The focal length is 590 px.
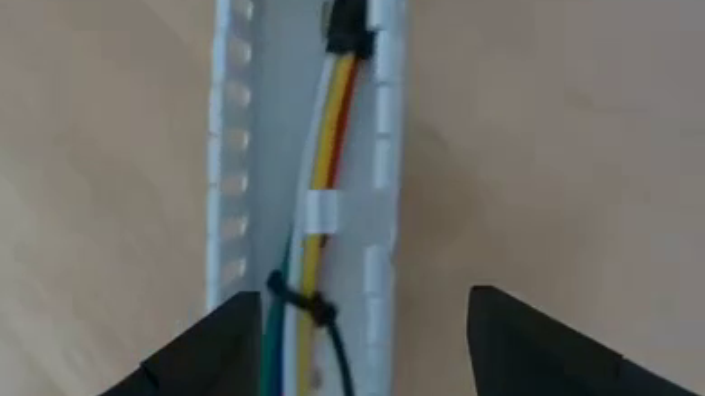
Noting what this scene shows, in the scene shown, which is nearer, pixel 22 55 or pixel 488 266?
pixel 488 266

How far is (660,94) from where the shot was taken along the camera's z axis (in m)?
0.178

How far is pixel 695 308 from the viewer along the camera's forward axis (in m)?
0.179

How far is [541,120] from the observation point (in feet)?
0.602

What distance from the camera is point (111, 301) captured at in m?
0.214

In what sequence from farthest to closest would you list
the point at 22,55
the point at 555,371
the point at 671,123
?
the point at 22,55
the point at 671,123
the point at 555,371

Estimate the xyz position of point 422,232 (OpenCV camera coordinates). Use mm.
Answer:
(22, 11, 192)

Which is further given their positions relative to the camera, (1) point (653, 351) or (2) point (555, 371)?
(1) point (653, 351)

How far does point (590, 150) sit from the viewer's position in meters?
0.181

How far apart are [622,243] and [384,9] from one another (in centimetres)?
10.0

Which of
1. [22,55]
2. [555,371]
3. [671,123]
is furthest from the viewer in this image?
[22,55]

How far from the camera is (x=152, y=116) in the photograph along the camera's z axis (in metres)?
0.209

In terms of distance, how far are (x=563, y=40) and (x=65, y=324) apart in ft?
0.662

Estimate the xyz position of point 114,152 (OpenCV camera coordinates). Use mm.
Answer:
(-88, -17, 212)

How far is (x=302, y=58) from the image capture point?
19.9 centimetres

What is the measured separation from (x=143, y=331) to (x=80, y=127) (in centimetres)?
8.0

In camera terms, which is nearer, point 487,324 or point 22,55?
point 487,324

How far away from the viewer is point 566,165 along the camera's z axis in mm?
183

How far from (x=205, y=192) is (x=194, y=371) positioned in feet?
0.466

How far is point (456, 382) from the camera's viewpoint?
19.0 centimetres

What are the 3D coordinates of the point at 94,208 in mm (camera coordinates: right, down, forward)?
(-97, 4, 213)

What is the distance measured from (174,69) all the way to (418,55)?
86mm

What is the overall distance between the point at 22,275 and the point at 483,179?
6.95 inches
